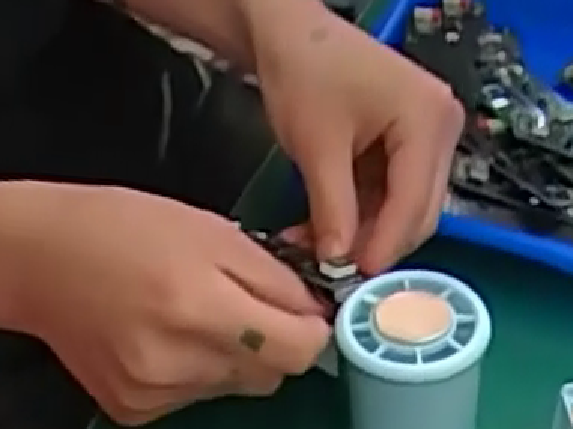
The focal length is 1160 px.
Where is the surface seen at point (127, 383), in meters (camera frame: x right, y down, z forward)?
(-0.056, 0.060, 0.415)

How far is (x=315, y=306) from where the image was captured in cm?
44.6

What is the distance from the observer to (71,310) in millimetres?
412

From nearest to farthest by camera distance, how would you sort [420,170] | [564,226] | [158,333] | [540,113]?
[158,333], [420,170], [564,226], [540,113]

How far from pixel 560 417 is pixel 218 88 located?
39.2 cm

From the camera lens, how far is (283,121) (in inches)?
19.14

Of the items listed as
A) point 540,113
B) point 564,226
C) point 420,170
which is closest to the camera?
point 420,170

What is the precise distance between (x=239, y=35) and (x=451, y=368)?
0.24 m

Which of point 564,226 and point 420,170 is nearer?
point 420,170

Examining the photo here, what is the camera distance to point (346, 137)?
0.48 m

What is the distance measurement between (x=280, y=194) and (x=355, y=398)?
17.1 centimetres

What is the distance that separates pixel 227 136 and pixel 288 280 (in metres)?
0.35

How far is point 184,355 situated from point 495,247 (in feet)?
0.57

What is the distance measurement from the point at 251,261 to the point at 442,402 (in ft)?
0.29

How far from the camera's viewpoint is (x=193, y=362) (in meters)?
0.41

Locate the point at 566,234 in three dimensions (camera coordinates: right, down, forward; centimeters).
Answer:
(13.2, 0.9, 54.0)

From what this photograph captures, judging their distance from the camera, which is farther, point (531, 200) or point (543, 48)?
point (543, 48)

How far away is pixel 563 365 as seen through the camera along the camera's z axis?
1.550ft

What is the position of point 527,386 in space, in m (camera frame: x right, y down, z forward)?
(0.095, 0.068, 0.453)

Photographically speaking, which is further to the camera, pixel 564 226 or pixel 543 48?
pixel 543 48

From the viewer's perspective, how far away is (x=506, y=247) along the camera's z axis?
0.52m

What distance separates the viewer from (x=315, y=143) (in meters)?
0.48

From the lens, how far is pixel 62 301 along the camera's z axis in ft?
1.35
